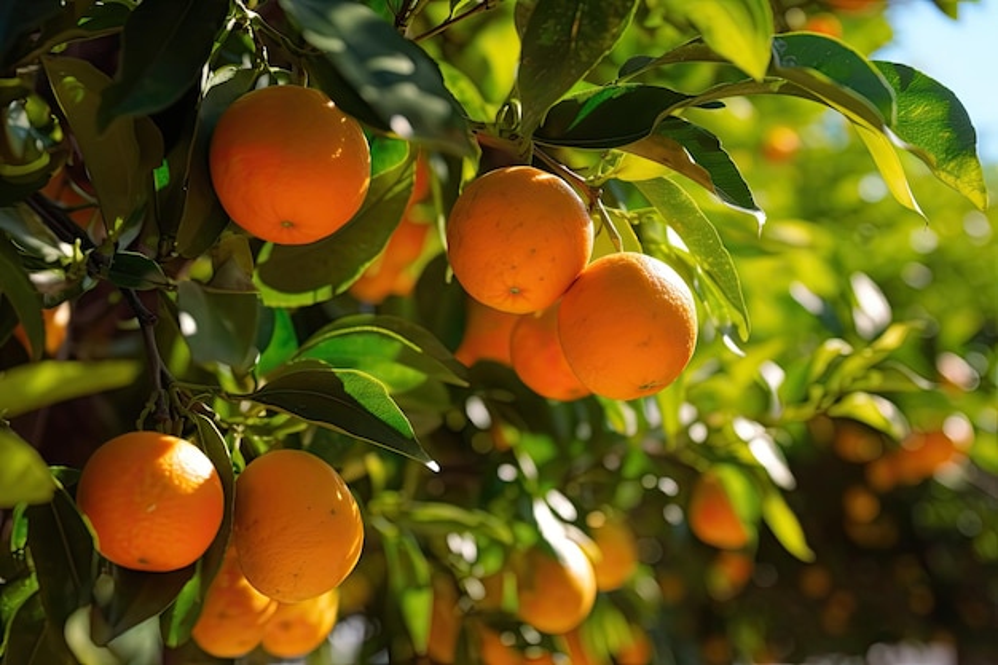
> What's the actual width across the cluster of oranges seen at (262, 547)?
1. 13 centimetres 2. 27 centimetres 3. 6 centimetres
1
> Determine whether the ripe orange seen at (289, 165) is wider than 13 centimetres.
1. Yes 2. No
2
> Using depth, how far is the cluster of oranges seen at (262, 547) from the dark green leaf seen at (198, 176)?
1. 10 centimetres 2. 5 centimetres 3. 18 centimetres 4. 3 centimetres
3
